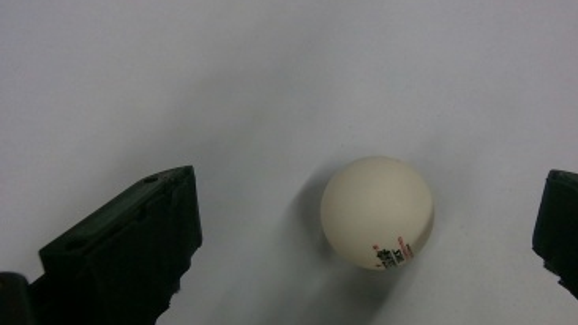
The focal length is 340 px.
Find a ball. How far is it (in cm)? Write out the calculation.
Location: (378, 209)
Endpoints: (321, 212), (433, 212)
Apparent span = 433 - 321 = 112 px
Actual span ≈ 3.7 cm
Depth = focal length · actual span / apparent span = 340 · 3.7 / 112 = 11.2 cm
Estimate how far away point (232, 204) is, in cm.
14.0
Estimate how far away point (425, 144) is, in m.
0.153
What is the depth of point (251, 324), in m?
0.129
